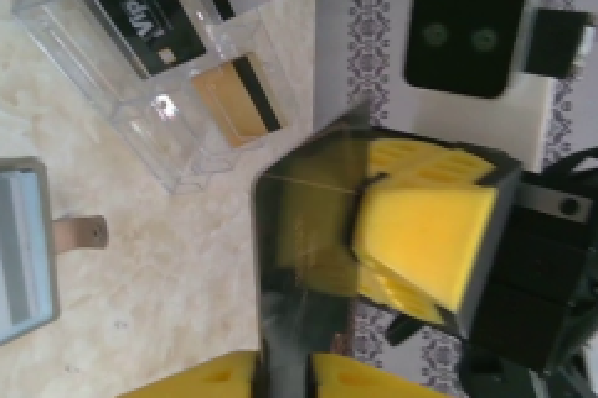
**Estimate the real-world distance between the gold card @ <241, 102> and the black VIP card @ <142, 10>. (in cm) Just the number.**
11.6

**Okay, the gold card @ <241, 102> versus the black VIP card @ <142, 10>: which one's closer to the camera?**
black VIP card

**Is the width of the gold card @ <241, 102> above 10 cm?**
no

